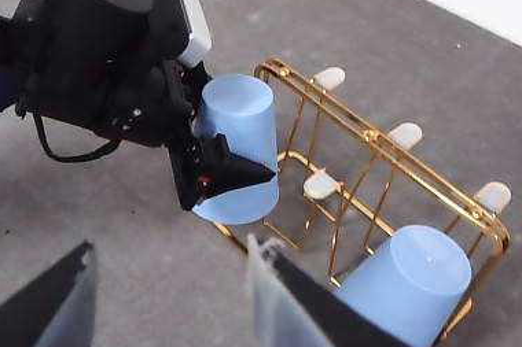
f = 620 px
**Measure how far the cup near 408,288 sits above or below the gripper's centerline in the wrist view.**
Down by 16.8 cm.

**Sideways, where's the cup near 408,288 compared to the fingertips?**
Right by 14.8 cm.

**Tell me whether the jaws would still fall short of the cup near 408,288 once pushed 60 cm along their axis. (Y/N)**
N.

